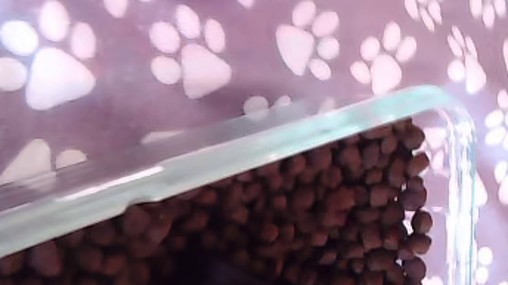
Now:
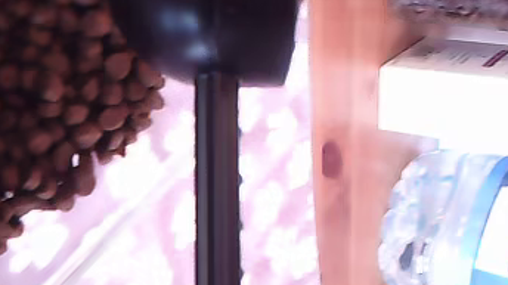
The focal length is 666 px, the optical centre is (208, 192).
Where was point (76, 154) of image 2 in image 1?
out of view
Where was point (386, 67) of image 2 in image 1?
out of view
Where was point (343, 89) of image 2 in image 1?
out of view
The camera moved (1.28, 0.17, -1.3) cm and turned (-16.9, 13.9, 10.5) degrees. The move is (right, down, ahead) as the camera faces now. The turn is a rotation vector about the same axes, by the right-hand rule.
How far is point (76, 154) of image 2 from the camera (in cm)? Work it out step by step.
Same point in image 1: out of view, so can't triangulate
Depth by eye ≈ 23.5 cm
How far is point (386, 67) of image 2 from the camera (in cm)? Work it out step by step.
Same point in image 1: out of view, so can't triangulate
Depth by eye ≈ 52.7 cm
